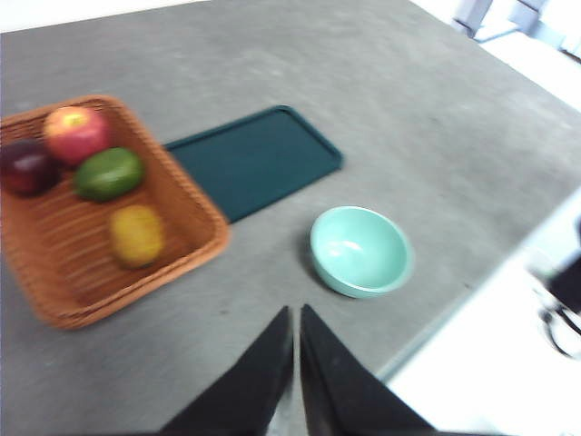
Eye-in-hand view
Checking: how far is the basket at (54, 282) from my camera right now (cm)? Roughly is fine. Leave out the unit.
42
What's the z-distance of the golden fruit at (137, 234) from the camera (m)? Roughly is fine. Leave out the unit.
0.43
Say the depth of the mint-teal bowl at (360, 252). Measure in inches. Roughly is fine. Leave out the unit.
21
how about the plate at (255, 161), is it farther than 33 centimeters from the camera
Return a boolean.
True
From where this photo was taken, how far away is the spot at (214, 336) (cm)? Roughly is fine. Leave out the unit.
44
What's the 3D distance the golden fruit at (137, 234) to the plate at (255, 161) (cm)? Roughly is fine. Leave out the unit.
23
